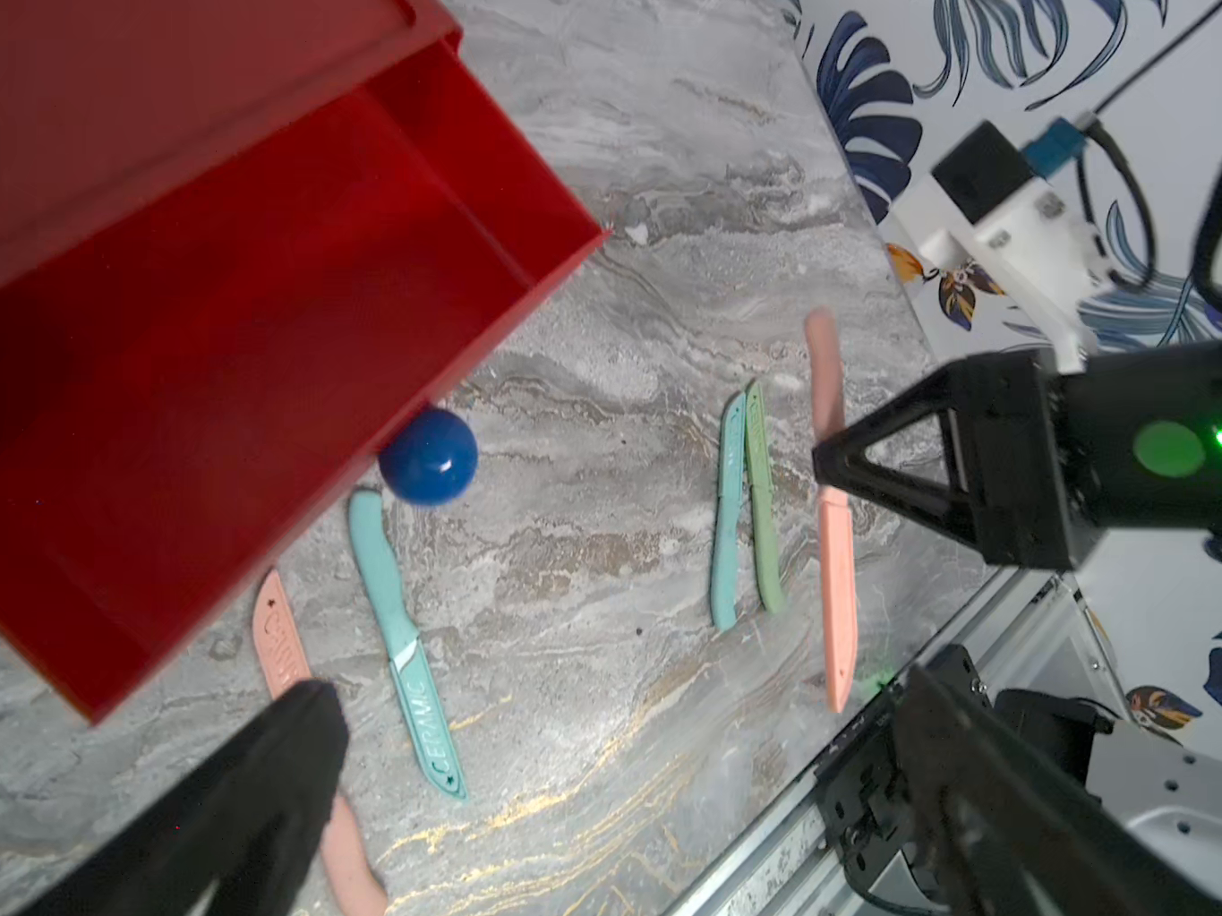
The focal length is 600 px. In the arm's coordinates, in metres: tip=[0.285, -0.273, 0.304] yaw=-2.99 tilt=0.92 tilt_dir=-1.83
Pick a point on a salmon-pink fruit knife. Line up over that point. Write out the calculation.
Salmon-pink fruit knife: at (361, 894)
Where the gripper would land: (387, 638)
Gap right in the image ≈ 0.003 m
Gap up in the image ≈ -0.114 m
Image right, in the arm's axes = (cos(yaw), sin(yaw)) = (cos(-2.99), sin(-2.99)) = (-0.989, -0.151)
Image up, in the arm's axes = (-sin(yaw), cos(yaw)) = (0.151, -0.989)
Move = gap right * image right + gap up * image up = 0.003 * (-0.989, -0.151) + (-0.114) * (0.151, -0.989) = (-0.020, 0.112) m
Target = tip + move = (0.285, -0.273) + (-0.020, 0.112) = (0.265, -0.161) m
Distance to move = sqrt((-0.020)^2 + 0.112^2) = 0.114 m
Lined up before moving (within 0.02 m)? 0.114 >= 0.02, so no
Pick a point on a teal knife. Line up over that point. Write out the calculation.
Teal knife: at (730, 488)
Where the gripper would land: (387, 638)
Gap right in the image ≈ 0.237 m
Gap up in the image ≈ 0.096 m
Image right, in the arm's axes = (cos(yaw), sin(yaw)) = (cos(-2.99), sin(-2.99)) = (-0.989, -0.151)
Image up, in the arm's axes = (-sin(yaw), cos(yaw)) = (0.151, -0.989)
Move = gap right * image right + gap up * image up = 0.237 * (-0.989, -0.151) + 0.096 * (0.151, -0.989) = (-0.220, -0.131) m
Target = tip + move = (0.285, -0.273) + (-0.220, -0.131) = (0.065, -0.404) m
Distance to move = sqrt((-0.220)^2 + (-0.131)^2) = 0.256 m
Lined up before moving (within 0.02 m)? 0.256 >= 0.02, so no
